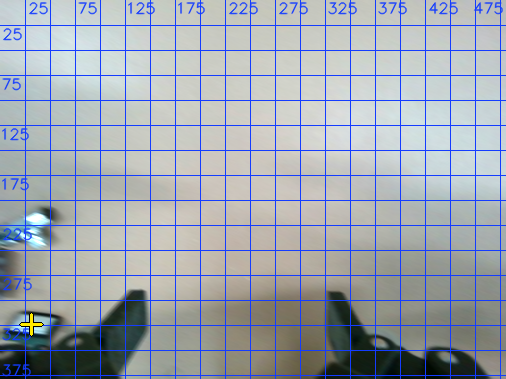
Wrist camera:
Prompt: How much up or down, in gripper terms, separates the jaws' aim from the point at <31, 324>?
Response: Down 112 mm.

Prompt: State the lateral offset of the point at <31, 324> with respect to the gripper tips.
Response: Left 258 mm.

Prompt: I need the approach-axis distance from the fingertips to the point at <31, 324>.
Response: 189 mm.

